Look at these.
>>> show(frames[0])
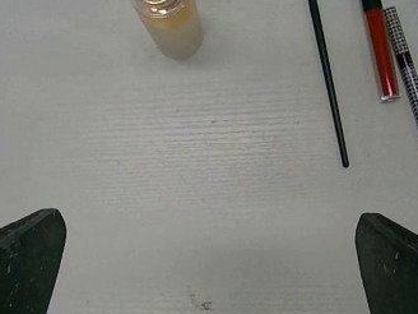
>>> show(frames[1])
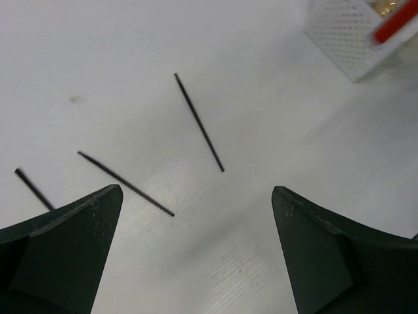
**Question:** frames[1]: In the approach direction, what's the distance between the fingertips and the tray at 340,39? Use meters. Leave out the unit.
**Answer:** 0.273

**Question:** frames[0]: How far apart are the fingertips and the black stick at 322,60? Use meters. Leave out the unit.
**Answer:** 0.239

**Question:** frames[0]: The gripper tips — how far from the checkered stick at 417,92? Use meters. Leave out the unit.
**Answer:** 0.254

